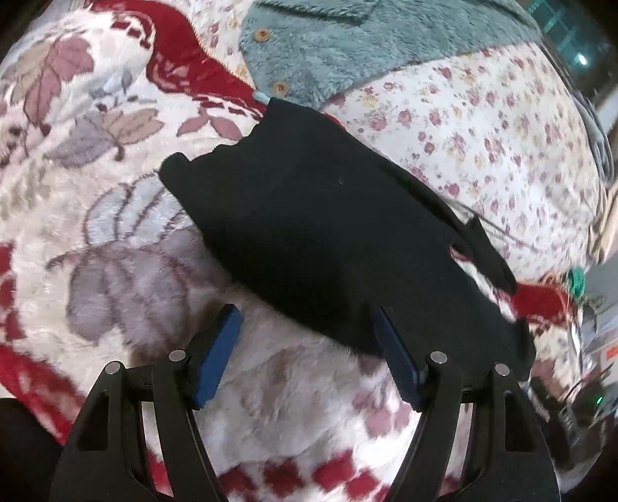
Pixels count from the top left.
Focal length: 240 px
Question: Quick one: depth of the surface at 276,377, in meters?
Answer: 0.117 meters from the camera.

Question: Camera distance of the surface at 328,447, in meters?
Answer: 0.106 meters, roughly.

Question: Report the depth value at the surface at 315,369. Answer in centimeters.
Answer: Approximately 12.8 centimeters.

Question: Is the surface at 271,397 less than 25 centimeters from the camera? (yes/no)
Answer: yes

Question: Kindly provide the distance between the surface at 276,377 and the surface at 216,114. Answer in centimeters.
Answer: roughly 25.7 centimeters

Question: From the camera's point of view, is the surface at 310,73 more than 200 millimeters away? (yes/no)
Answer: yes

